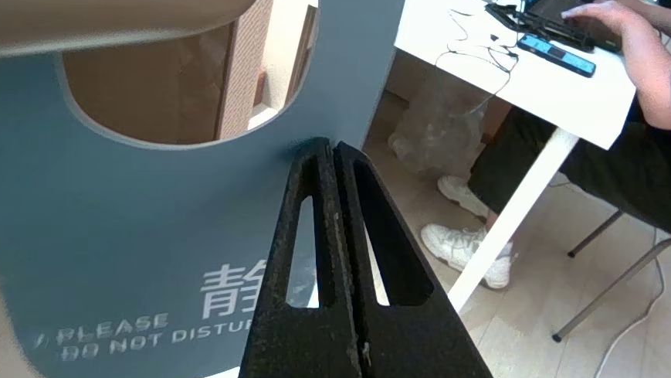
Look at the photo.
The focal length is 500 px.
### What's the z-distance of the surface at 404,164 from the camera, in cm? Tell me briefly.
The depth of the surface at 404,164 is 179.6 centimeters.

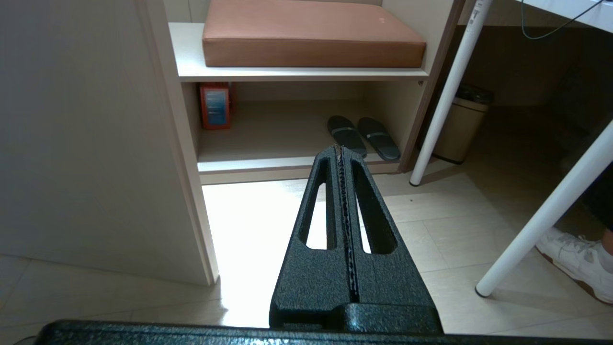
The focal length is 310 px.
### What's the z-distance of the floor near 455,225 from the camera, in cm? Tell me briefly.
The depth of the floor near 455,225 is 106.7 centimeters.

